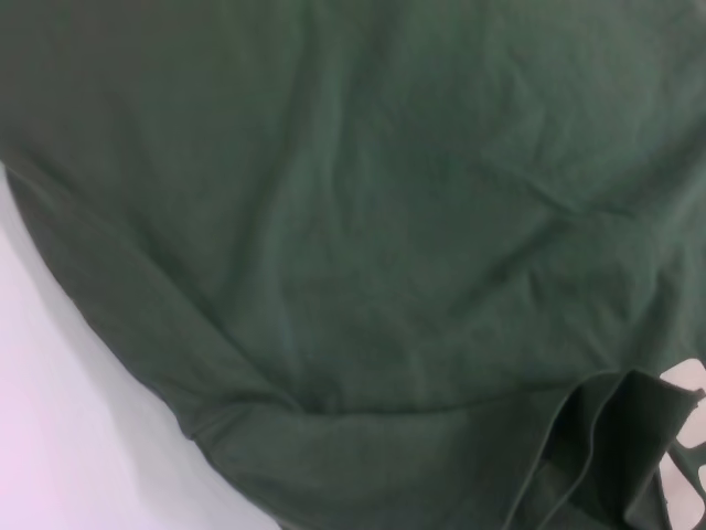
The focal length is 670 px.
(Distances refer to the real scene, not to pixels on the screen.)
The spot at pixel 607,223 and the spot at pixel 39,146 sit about 251 mm from each other.
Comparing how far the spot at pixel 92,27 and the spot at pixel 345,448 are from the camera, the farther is the spot at pixel 92,27.
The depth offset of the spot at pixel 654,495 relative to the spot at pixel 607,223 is -44 mm.
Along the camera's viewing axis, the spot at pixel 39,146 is 283 mm out.
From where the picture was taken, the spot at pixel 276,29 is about 335 mm away.
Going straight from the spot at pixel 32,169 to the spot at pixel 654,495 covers 282 mm.
